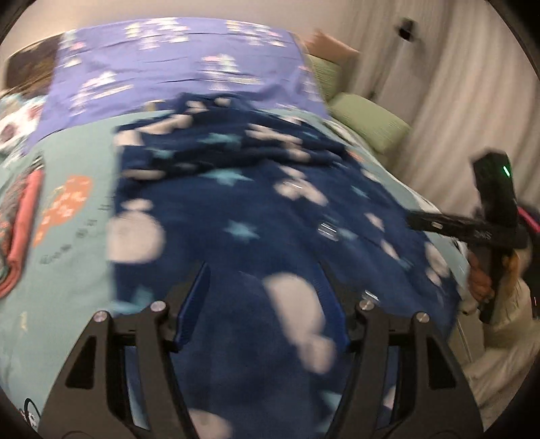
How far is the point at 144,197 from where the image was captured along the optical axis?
20.4 cm

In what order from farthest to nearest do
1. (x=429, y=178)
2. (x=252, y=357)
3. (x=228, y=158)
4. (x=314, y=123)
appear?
(x=429, y=178) > (x=314, y=123) > (x=228, y=158) > (x=252, y=357)

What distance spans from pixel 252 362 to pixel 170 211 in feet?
0.514

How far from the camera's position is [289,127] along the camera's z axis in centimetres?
36.3

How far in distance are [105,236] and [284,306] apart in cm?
19.3

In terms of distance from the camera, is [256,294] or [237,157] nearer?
[256,294]

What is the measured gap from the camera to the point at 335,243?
207 mm

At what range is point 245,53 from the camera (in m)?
0.852

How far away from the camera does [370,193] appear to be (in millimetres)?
301

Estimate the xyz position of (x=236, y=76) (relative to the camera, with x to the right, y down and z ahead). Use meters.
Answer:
(-0.116, -0.624, 0.793)

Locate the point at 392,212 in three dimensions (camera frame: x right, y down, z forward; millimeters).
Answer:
(202, -2, 276)

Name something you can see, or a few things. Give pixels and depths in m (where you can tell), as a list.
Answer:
- purple sheet (182, 71): 0.671 m
- navy garment (257, 216): 0.212 m
- teal bedspread (68, 263)

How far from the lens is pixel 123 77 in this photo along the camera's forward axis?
569mm

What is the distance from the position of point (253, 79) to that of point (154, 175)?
858mm

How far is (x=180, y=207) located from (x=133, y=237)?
0.195 ft

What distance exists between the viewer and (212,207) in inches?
8.34

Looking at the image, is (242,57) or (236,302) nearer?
(236,302)

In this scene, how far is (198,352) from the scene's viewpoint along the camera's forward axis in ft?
0.370
